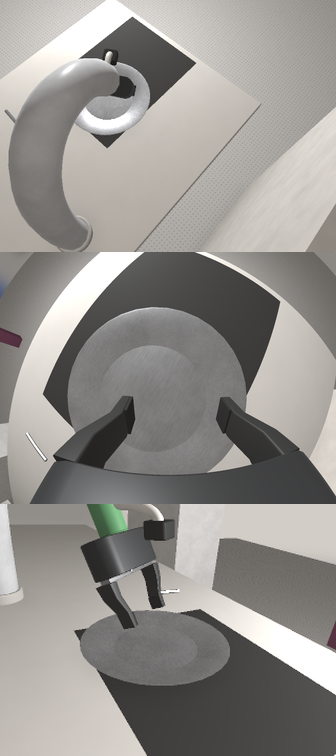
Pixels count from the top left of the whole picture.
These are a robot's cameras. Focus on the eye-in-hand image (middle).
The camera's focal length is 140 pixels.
### depth from camera for the surface at 228,255
A. 157 cm B. 98 cm C. 251 cm D. 61 cm
B.

### Could you estimate how much farther the surface at 91,257 is from the camera than the surface at 252,363?
A. 87 cm B. 46 cm
A.

### distance from camera to the surface at 102,282?
A. 21 cm B. 10 cm C. 4 cm D. 44 cm
A.

